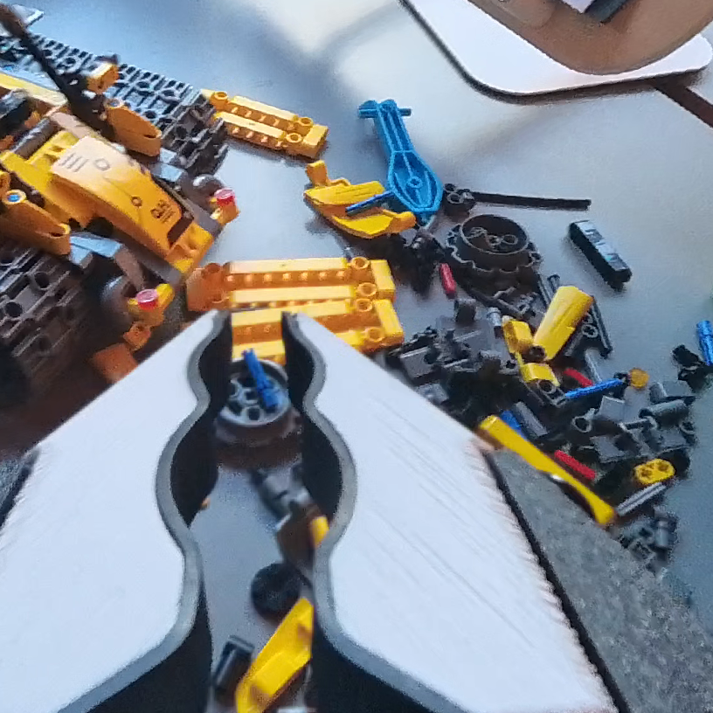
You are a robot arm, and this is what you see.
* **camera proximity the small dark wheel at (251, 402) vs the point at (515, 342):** The small dark wheel at (251, 402)
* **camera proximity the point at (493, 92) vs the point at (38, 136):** The point at (38, 136)
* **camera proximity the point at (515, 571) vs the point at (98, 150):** The point at (515, 571)
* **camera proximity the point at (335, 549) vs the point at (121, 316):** The point at (335, 549)
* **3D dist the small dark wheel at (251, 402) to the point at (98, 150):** 4.3 inches
